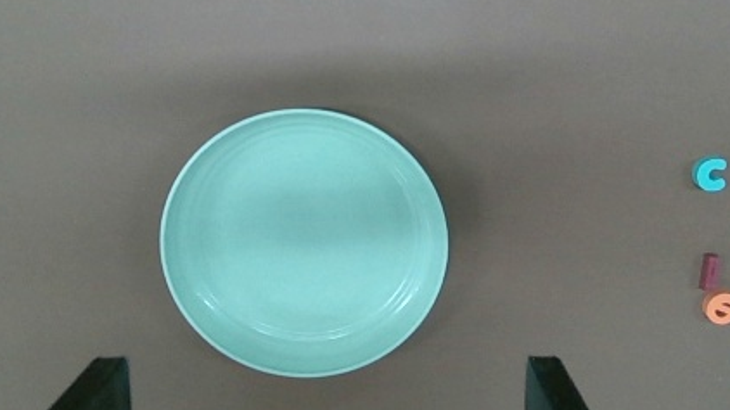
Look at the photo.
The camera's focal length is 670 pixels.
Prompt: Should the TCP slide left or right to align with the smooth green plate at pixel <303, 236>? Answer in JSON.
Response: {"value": "left"}

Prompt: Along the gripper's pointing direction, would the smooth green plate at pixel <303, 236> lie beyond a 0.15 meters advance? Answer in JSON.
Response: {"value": true}

